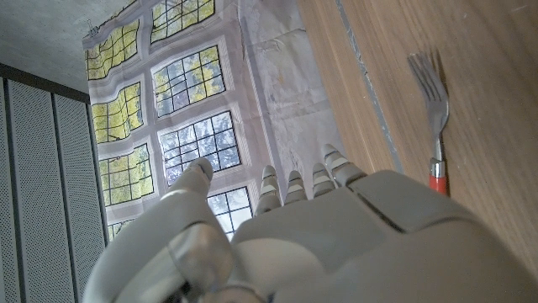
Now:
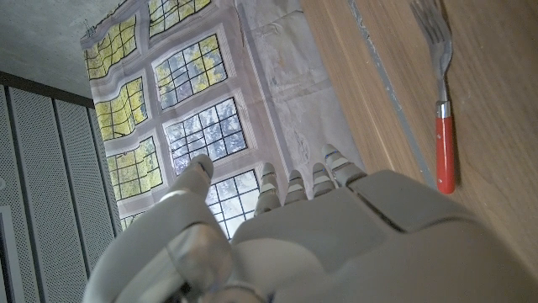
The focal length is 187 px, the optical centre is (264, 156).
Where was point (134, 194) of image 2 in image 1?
[125, 200]
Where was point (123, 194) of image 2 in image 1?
[112, 200]
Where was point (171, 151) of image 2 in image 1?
[165, 160]
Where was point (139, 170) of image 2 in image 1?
[132, 176]
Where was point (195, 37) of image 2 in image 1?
[196, 47]
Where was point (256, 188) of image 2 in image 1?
[248, 206]
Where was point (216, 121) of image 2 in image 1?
[211, 134]
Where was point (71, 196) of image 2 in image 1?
[63, 194]
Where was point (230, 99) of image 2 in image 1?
[227, 113]
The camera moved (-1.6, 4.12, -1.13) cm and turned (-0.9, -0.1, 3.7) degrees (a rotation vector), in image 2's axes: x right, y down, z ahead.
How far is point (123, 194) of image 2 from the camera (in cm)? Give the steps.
Match in image 1: (112, 200)
Lens distortion: small
With the camera's turn undone = (112, 200) rotated by (0.9, 0.1, -3.7) degrees = (116, 206)
Shift in y = 206 − 194 = 12 px
Pixels from centre = 206 − 156 = 50 px
Depth = (focal length × move down − pixels from centre × move ahead) ÷ shift = (187 × 4.12 − 50 × (-1.13)) ÷ 12 = (770.44 − (-56.5)) ÷ 12 = 826.94 ÷ 12 = 68.9 cm
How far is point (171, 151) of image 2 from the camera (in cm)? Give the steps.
Match in image 1: (165, 160)
Lens distortion: small
With the camera's turn undone = (165, 160) rotated by (0.9, 0.1, -3.7) degrees = (166, 163)
Shift in y = 163 − 151 = 12 px
Pixels from centre = 163 − 156 = 7 px
Depth = (focal length × move down − pixels from centre × move ahead) ÷ shift = (187 × 4.12 − 7 × (-1.13)) ÷ 12 = (770.44 − (-7.91)) ÷ 12 = 778.35 ÷ 12 = 64.9 cm
